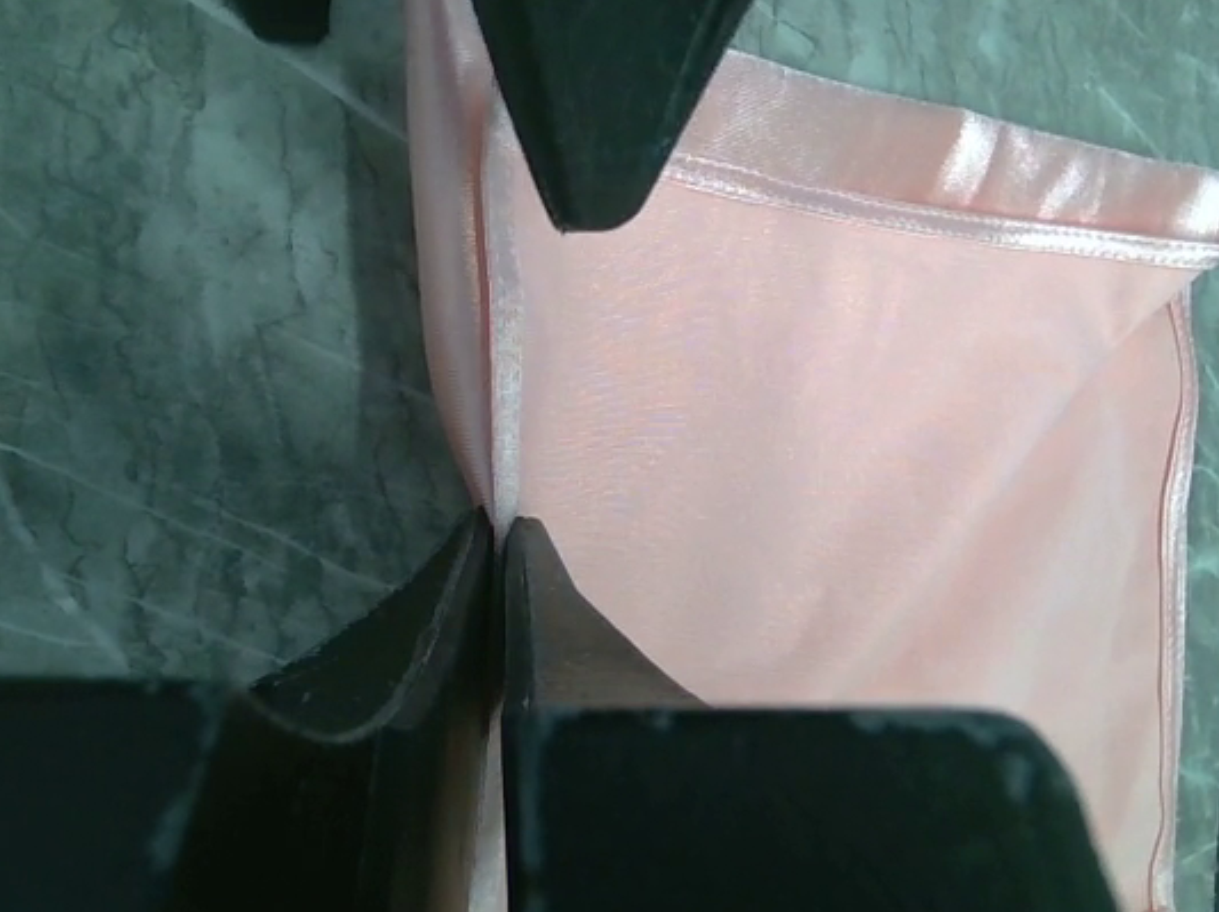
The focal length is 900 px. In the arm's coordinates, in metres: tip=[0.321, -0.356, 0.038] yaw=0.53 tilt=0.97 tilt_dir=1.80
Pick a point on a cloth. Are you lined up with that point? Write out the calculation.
Cloth: pixel (842, 421)
Going straight down, the gripper lands at: (460, 529)
Offset right in the image ≈ 0.091 m
Offset up in the image ≈ 0.023 m
Image right, in the arm's axes = (cos(yaw), sin(yaw)) = (cos(0.53), sin(0.53)) = (0.863, 0.506)
Image up, in the arm's axes = (-sin(yaw), cos(yaw)) = (-0.506, 0.863)
Move = offset right × image right + offset up × image up = 0.091 × (0.863, 0.506) + 0.023 × (-0.506, 0.863) = (0.067, 0.066) m
Target = tip + move = (0.321, -0.356) + (0.067, 0.066) = (0.388, -0.290) m
Distance to move = √(0.067² + 0.066²) = 0.094 m
Lined up (within 0.02 m)? 0.094 ≥ 0.02, so no
